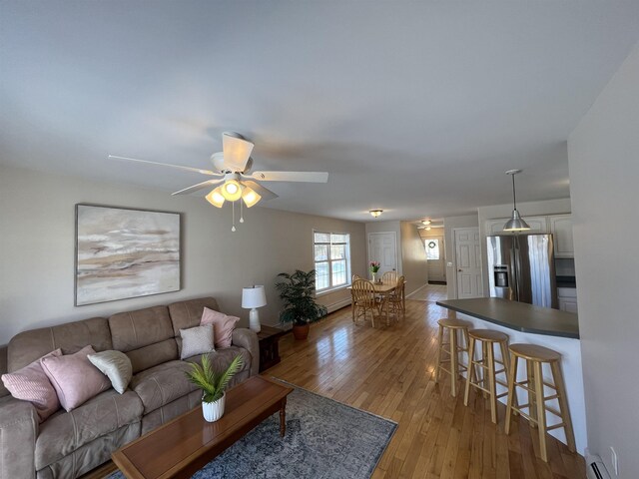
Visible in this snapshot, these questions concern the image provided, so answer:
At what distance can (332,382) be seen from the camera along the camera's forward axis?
285 cm

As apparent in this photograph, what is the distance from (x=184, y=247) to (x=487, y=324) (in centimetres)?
365

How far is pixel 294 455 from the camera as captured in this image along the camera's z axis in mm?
1857

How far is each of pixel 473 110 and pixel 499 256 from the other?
3.68 metres

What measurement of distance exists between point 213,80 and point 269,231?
346cm

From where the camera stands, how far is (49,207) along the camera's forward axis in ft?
7.58

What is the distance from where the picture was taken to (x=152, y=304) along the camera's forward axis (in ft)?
9.55

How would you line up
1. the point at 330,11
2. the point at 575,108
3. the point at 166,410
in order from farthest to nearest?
1. the point at 166,410
2. the point at 575,108
3. the point at 330,11

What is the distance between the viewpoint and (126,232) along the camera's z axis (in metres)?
2.72

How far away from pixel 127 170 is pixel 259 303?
2103 mm

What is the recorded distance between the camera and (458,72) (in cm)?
111

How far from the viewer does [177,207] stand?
322 cm

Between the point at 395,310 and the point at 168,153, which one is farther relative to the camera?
the point at 395,310

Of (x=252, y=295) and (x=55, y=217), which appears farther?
(x=252, y=295)

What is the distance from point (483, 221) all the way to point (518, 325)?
3380 millimetres

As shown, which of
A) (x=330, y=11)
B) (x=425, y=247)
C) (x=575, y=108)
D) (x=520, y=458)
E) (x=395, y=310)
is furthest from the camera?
(x=425, y=247)

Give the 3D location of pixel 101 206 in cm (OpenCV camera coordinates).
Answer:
(-226, -35, 258)

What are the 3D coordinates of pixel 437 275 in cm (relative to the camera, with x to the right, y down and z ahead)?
(466, 144, 979)

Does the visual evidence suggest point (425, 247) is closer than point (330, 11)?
No

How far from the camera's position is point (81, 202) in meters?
2.49

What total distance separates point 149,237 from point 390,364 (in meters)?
3.37

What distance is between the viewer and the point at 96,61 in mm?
993

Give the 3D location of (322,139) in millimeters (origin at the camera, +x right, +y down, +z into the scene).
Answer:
(24, -695, 1722)
